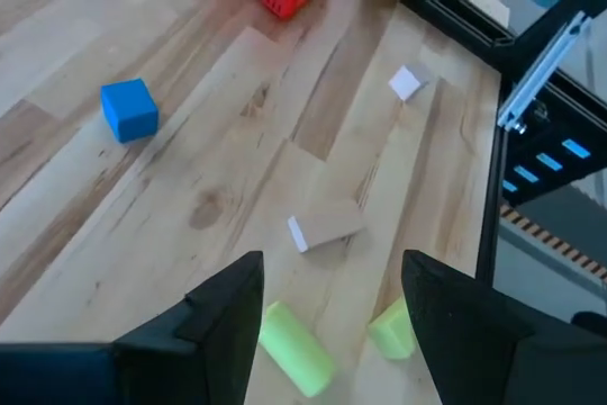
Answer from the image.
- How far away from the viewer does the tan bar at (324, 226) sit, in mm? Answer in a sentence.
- The range from the camera to the tan bar at (324, 226) is 298 mm.
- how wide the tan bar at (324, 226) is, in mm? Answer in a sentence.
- The span of the tan bar at (324, 226) from edge to edge is 29 mm.
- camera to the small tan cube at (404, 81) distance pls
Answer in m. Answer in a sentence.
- Relative to the camera, the small tan cube at (404, 81) sits at a depth of 0.406 m.
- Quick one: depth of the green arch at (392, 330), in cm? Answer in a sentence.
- Seen from the camera, the green arch at (392, 330) lies at a depth of 26.8 cm.
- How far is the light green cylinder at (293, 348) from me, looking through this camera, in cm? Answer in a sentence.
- The light green cylinder at (293, 348) lies at roughly 24.2 cm from the camera.
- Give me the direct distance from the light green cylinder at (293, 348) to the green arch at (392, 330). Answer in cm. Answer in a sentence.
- The distance of the light green cylinder at (293, 348) from the green arch at (392, 330) is about 7.7 cm.
